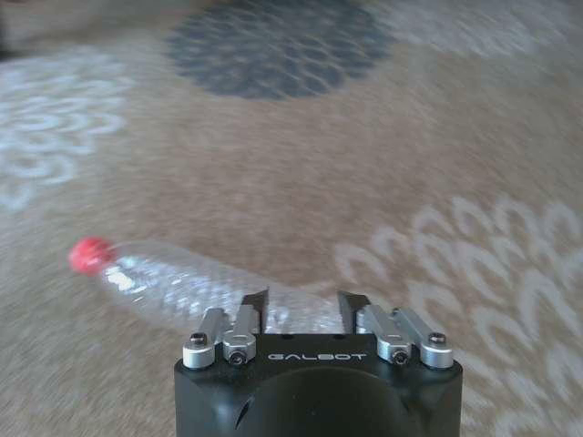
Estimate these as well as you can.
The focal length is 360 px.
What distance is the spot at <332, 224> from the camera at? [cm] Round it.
It's 36 centimetres away.
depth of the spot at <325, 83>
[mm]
506 millimetres, roughly.
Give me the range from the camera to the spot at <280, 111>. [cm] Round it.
The camera is 47 centimetres from the spot at <280, 111>.
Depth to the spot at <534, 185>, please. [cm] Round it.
Roughly 37 centimetres from the viewpoint.
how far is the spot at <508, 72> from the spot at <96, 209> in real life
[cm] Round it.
56 centimetres or so.
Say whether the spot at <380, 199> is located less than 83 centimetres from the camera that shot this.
Yes
